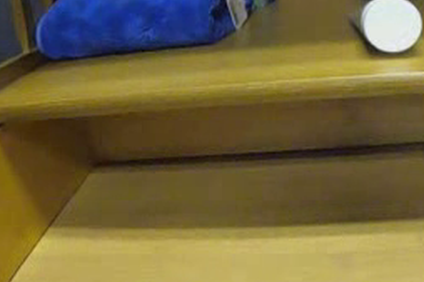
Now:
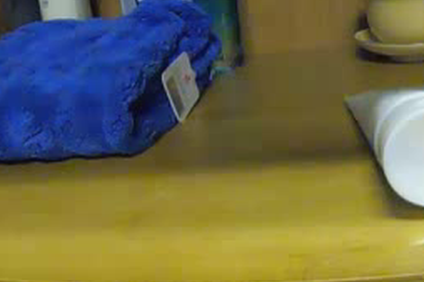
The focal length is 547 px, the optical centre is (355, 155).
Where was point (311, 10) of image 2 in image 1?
out of view
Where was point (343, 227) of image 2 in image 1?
[346, 61]
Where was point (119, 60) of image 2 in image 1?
out of view
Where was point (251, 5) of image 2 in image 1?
out of view
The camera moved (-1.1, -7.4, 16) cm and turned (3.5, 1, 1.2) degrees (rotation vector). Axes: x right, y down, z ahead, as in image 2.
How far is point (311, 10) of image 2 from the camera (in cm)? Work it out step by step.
Match in image 1: out of view, so can't triangulate
Depth ≈ 48.5 cm
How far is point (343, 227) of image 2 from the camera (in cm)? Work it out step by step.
Match in image 1: (346, 61)
Lens distortion: too large to triangulate
Depth ≈ 18.0 cm
